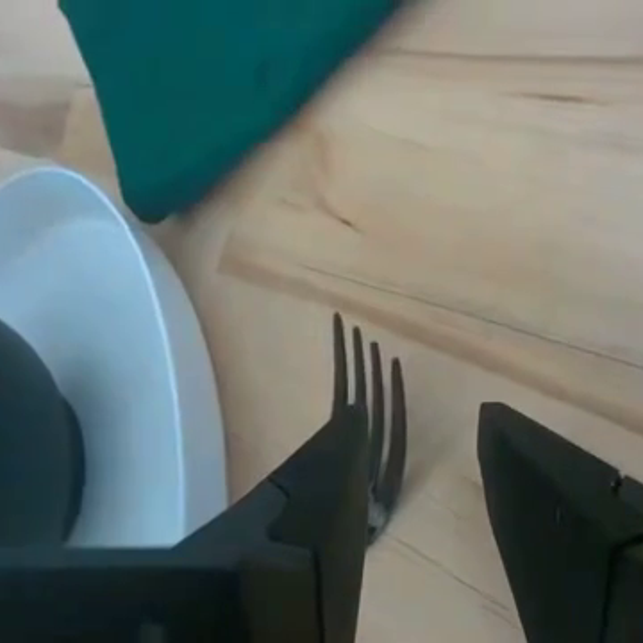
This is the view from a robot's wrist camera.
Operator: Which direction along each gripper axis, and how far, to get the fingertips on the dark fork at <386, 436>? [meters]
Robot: left 0.006, down 0.020, forward 0.028
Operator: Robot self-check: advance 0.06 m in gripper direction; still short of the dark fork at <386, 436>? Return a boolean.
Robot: False
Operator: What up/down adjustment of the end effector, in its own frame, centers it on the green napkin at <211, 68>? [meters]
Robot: up 0.068
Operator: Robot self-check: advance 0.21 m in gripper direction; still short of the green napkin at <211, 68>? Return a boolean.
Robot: False
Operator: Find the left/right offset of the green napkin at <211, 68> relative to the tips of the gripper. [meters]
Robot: left 0.062
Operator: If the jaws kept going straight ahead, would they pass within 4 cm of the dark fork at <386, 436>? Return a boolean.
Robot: True
